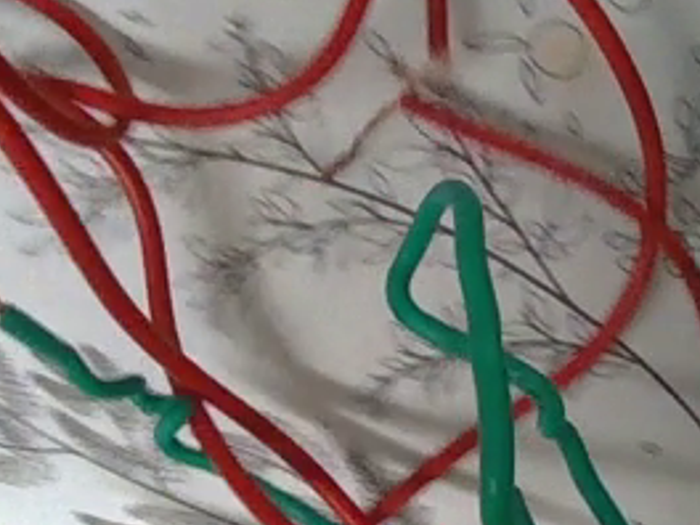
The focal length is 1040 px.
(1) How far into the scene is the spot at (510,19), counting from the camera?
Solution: It's 6.4 inches away.
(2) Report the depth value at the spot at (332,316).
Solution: Estimated at 6.5 inches.
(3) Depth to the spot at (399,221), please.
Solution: Somewhere near 6.4 inches.
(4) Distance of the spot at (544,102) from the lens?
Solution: 6.4 inches.
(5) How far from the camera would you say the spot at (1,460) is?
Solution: Maybe 6.7 inches.
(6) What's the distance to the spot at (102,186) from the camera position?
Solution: 6.6 inches, roughly.
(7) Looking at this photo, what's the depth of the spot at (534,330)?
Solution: It's 6.3 inches away.
